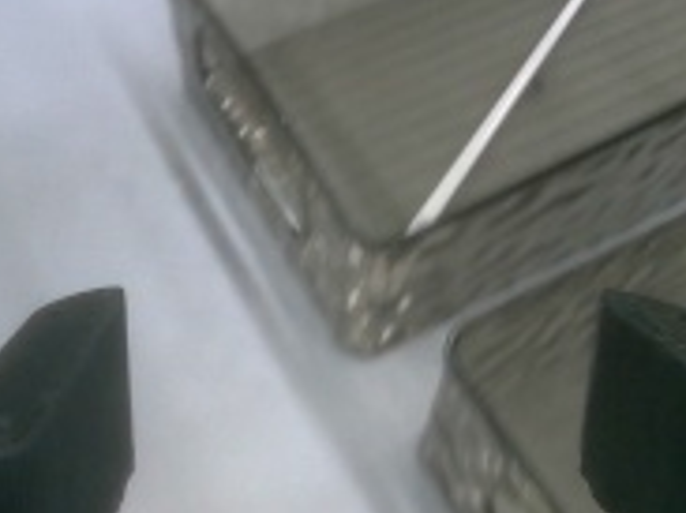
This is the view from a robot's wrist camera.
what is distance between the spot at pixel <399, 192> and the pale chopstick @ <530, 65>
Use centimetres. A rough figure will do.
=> 9 cm
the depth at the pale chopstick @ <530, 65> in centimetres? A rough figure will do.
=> 36 cm
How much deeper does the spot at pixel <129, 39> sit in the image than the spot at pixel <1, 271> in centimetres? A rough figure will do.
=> 6 cm
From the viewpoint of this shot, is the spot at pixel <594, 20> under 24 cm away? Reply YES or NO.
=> NO
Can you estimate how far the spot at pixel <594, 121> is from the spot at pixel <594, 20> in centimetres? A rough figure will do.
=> 6 cm
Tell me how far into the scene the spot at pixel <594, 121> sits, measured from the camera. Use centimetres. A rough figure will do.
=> 34 cm
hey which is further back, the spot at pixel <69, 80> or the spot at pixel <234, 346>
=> the spot at pixel <69, 80>
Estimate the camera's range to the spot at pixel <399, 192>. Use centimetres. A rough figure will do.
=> 32 cm
